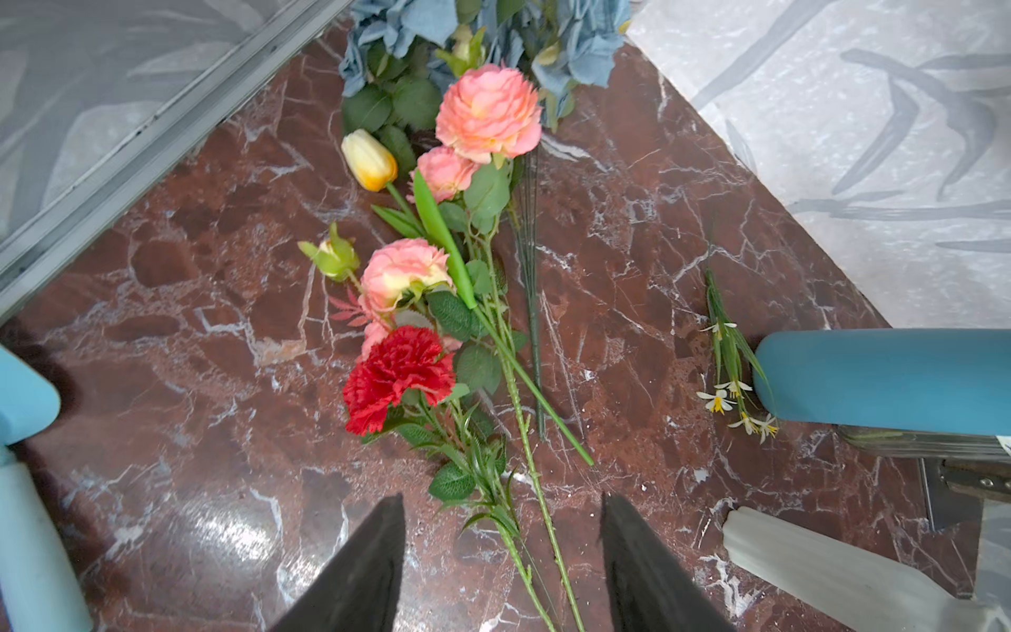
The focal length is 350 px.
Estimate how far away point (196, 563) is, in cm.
23.8
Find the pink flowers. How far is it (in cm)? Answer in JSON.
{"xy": [489, 112], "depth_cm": 23.3}
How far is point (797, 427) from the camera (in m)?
0.455
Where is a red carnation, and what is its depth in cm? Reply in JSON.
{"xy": [399, 376], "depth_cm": 20.4}
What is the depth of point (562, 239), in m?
0.368
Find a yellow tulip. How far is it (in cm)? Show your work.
Position in the image: (369, 158)
Edges: (351, 171), (386, 148)
Apparent span = √((386 - 351)² + (171 - 148)²) = 42 px
True span ≈ 3.3 cm
Depth = focal length × true span / apparent span = 350 × 3.3 / 42 = 27.5 cm
